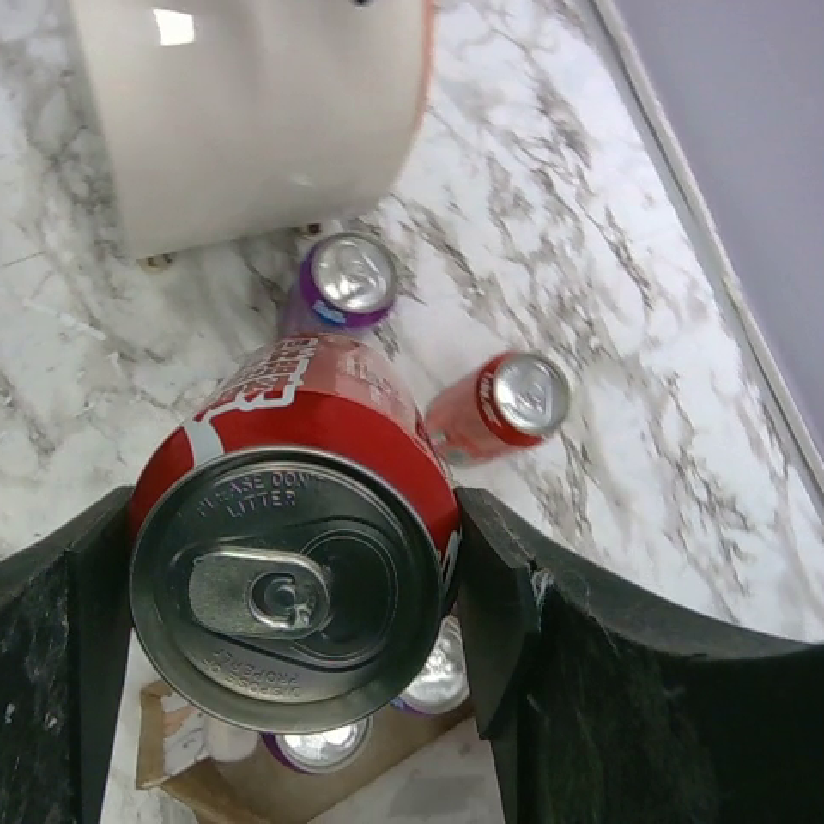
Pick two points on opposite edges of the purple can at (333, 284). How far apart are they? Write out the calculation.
Actual span ≈ 6.3 cm
Edges: (296, 284), (397, 284)
Apparent span = 397 − 296 = 101 px
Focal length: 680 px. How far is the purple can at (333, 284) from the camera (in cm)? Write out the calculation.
Depth = focal length × actual span / apparent span = 680 × 6.3 / 101 = 42.4 cm
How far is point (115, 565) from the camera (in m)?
0.12
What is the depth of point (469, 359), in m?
0.55
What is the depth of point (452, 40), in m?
0.62
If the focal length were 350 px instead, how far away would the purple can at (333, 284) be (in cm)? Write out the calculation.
Depth = focal length × actual span / apparent span = 350 × 6.3 / 101 = 21.8 cm
